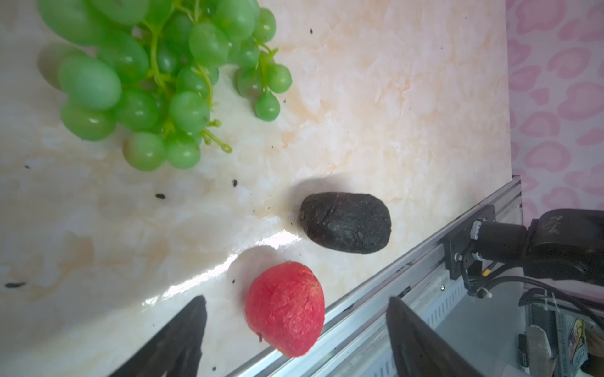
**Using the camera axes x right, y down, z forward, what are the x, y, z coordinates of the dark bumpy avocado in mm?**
38, 24, 164

